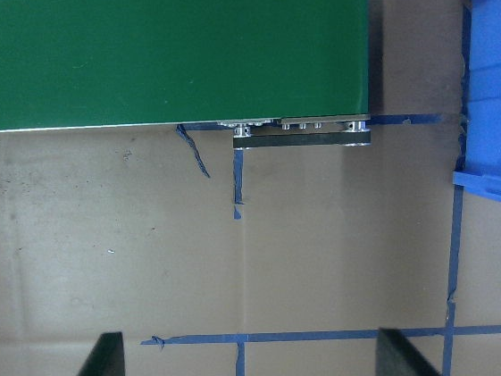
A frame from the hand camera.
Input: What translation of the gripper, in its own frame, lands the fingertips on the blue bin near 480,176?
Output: 23.7 cm right, 5.0 cm up, 23.5 cm forward
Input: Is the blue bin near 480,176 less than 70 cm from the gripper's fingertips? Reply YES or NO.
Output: YES
